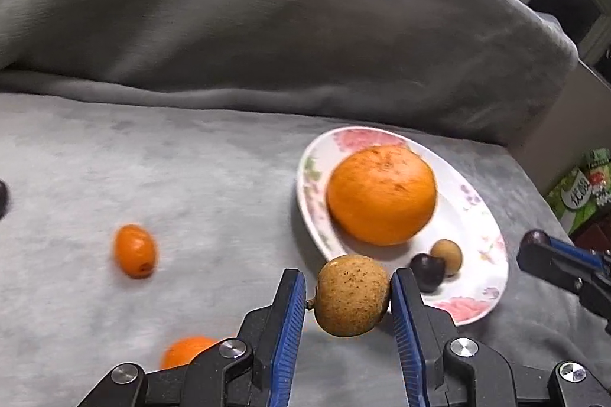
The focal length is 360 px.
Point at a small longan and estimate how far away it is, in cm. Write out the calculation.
Pixel: (447, 257)
Endpoints: (437, 240), (459, 272)
Size in pixels = sqrt((459 - 437)**2 + (272 - 240)**2) = 39 px
True size ~ 2.9 cm
Depth = focal length * true size / size in pixels = 360 * 2.9 / 39 = 26.8 cm
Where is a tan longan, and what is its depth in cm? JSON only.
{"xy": [353, 296], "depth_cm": 11.8}
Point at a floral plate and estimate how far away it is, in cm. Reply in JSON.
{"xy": [480, 302], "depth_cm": 23.0}
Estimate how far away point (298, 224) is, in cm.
24.4
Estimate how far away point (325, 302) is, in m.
0.120
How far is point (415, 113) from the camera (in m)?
0.400
